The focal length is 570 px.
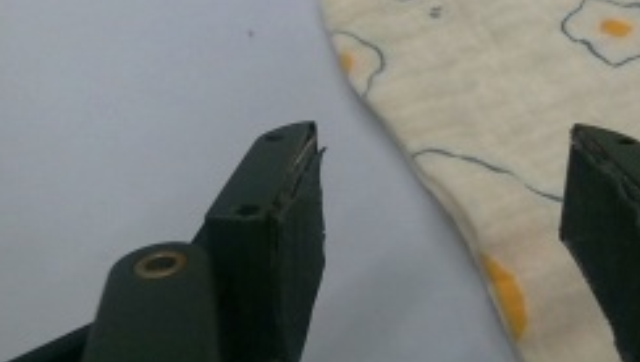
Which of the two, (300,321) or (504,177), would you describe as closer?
(300,321)

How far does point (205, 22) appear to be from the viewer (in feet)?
0.637

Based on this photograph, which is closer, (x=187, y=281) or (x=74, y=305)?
(x=187, y=281)

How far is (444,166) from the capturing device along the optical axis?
15.5 centimetres

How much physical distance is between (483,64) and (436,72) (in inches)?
0.58

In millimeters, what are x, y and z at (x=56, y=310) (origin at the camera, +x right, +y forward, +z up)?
(-65, 153, -33)

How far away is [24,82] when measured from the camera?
0.631 feet

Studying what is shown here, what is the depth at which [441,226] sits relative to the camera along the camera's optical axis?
148 mm

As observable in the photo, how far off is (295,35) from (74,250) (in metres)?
0.089

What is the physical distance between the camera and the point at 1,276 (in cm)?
16.1

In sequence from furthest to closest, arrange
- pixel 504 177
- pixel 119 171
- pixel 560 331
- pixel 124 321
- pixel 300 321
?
1. pixel 119 171
2. pixel 504 177
3. pixel 560 331
4. pixel 300 321
5. pixel 124 321

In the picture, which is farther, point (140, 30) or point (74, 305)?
point (140, 30)

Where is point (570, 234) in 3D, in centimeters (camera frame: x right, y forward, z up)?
(4.8, 10.3, -1.0)

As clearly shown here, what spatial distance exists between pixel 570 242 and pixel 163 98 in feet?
0.420

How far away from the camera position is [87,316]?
0.497ft

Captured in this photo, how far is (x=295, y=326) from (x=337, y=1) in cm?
13.2

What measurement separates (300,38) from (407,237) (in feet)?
0.252

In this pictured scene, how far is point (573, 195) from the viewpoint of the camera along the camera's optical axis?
0.327ft

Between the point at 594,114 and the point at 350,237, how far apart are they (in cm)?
7.9

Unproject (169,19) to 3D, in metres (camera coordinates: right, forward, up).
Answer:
(-0.048, 0.197, 0.053)

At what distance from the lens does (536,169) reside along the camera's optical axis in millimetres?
150

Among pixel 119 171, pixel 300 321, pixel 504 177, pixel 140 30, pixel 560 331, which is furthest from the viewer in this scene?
pixel 140 30

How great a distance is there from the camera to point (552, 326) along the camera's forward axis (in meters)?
0.130
